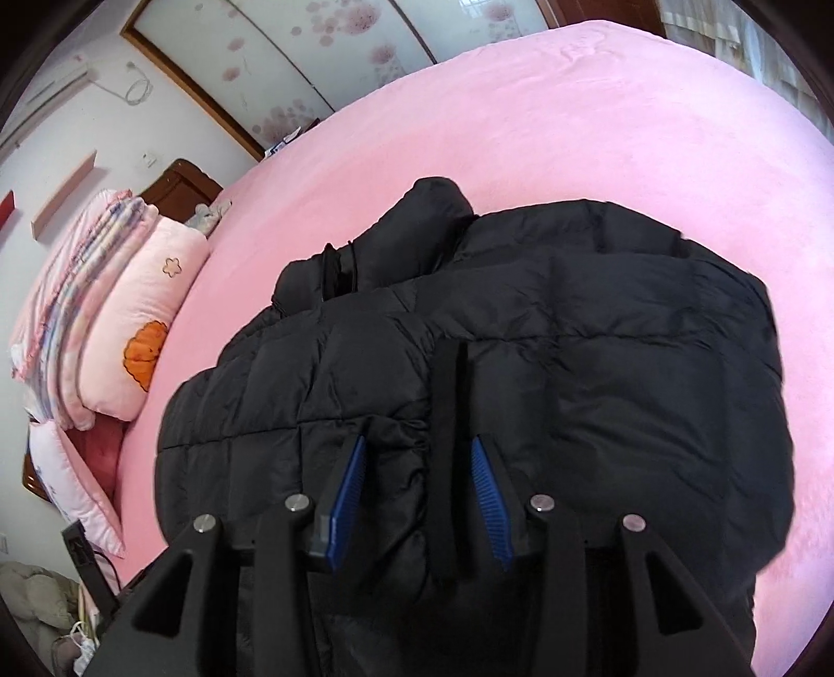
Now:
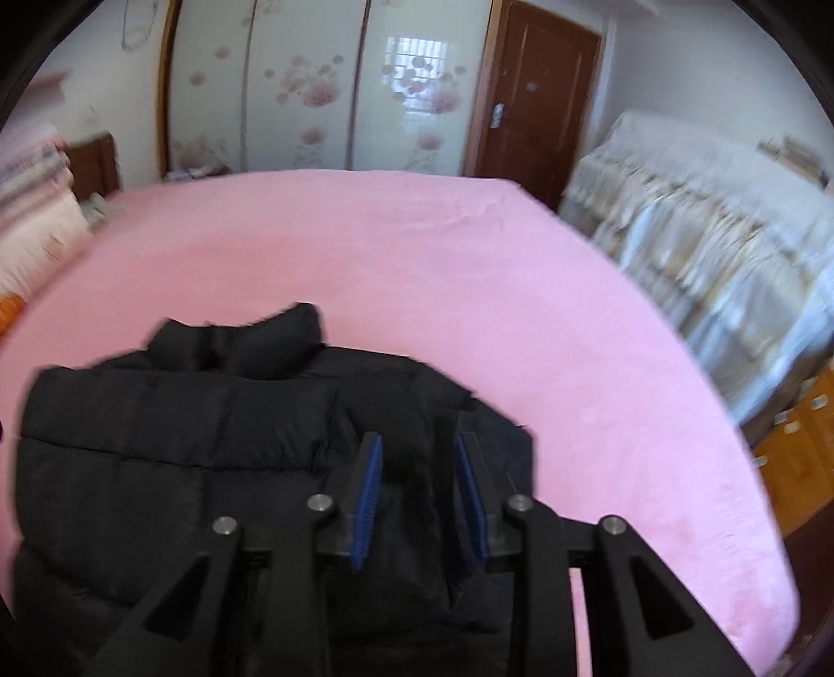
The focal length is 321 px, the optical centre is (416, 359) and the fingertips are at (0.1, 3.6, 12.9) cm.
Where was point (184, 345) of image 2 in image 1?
[306, 281]
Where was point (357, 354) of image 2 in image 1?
[520, 213]
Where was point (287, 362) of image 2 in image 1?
[431, 250]
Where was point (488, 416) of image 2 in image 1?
[706, 264]
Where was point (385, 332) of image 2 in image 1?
[546, 182]
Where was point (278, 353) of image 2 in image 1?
[413, 245]
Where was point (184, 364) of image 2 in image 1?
[312, 300]
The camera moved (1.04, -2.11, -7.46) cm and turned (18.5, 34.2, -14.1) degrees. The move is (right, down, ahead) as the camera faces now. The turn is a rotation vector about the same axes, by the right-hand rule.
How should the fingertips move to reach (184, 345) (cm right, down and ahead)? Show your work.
Match in image 1: (306, 281)
Lens distortion: too large to triangulate
Depth ≈ 25.1 cm
Right of the camera ≈ -22.6 cm
Down from the camera ≈ -1.4 cm
From the fingertips = (right, down, depth) - fingertips = (-22.6, -1.4, 25.1) - (0.1, 3.6, 12.9) = (-22.7, -5.0, 12.2) cm
Is that point where the fingertips would close? no
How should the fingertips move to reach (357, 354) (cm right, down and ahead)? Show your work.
Match in image 1: (520, 213)
Lens distortion: too large to triangulate
Depth ≈ 28.8 cm
Right of the camera = (x - centre x) · depth / focal length = (357 - 416) · 28.8 / 321 = -5.3 cm
Down from the camera = (y - centre y) · depth / focal length = (354 - 359) · 28.8 / 321 = -0.4 cm
From the fingertips = (right, down, depth) - fingertips = (-5.3, -0.4, 28.8) - (0.1, 3.6, 12.9) = (-5.4, -4.0, 15.9) cm
Is that point where the fingertips would close? no
